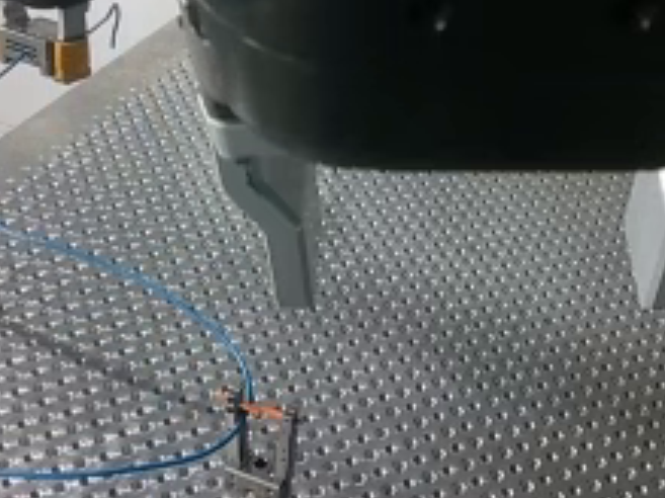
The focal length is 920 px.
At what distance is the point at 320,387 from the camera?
0.646 m

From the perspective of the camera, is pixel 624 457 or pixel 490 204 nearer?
pixel 624 457

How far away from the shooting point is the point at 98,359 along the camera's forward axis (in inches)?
25.78

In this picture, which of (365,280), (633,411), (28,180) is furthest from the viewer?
(28,180)

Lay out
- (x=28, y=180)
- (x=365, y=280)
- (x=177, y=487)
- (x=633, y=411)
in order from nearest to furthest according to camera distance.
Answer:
1. (x=177, y=487)
2. (x=633, y=411)
3. (x=365, y=280)
4. (x=28, y=180)

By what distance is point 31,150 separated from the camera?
843 millimetres

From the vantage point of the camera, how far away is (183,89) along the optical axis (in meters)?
0.948

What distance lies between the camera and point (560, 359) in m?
0.681

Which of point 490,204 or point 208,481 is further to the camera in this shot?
point 490,204

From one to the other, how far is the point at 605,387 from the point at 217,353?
0.282 meters

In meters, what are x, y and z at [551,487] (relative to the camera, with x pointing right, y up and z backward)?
(0.141, -0.154, -0.591)

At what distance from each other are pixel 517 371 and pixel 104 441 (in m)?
0.288

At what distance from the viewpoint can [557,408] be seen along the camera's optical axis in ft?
2.112

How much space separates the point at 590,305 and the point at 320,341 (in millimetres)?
224

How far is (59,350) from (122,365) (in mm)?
47

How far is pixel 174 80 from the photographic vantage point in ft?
3.155

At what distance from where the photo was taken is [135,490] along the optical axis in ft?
1.885

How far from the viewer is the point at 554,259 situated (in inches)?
30.46

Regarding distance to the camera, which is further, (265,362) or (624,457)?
(265,362)

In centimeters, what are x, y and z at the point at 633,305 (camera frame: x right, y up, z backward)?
(24.4, -4.6, -73.6)

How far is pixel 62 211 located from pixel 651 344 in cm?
48.6

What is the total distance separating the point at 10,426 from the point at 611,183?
0.568 meters

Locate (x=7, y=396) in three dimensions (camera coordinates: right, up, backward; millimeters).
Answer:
(-211, -96, -626)
